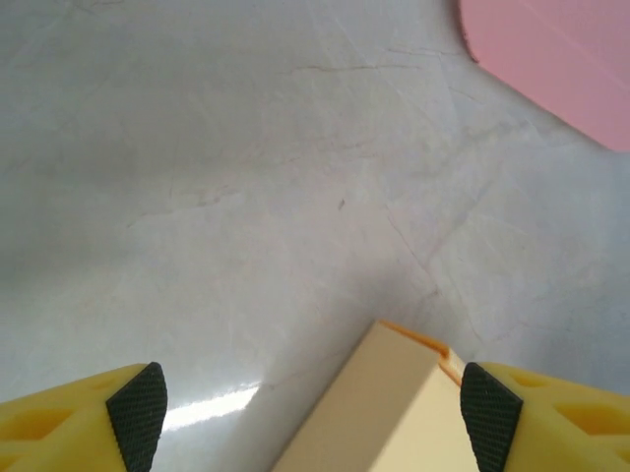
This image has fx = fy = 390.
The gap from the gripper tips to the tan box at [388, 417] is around 0.07 m.
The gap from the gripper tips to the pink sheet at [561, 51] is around 0.24 m.
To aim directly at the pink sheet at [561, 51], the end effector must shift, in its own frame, up.
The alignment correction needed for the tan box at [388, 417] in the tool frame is 0.03 m to the right and 0.05 m down.
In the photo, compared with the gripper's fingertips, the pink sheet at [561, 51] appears higher.
